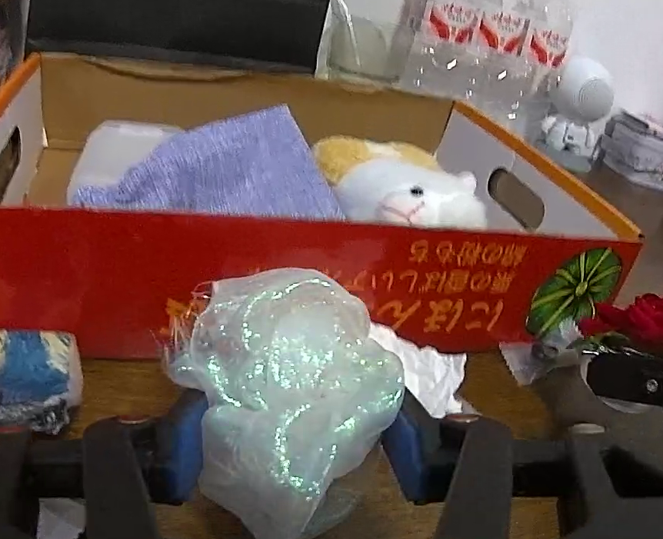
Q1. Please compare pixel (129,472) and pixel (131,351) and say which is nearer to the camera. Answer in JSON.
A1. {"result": "pixel (129,472)"}

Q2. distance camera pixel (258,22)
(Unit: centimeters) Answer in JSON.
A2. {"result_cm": 45}

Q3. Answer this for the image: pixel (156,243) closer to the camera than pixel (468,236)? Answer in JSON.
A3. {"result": true}

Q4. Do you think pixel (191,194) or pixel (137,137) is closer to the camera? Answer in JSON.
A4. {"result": "pixel (191,194)"}

